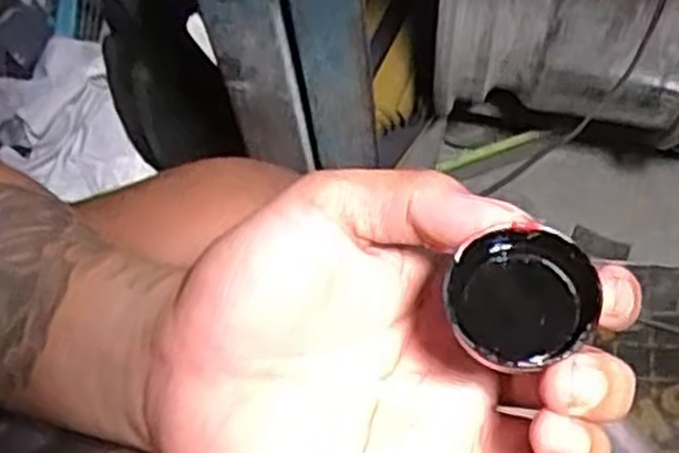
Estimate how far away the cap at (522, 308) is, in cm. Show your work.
Endpoints: (443, 299), (602, 299)
Real size ≈ 4.0 cm
Apparent size = 602 - 443 = 159 px
Focal length ≈ 840 px
Distance from the camera = focal length · real size / apparent size = 840 · 4.0 / 159 = 21.1 cm
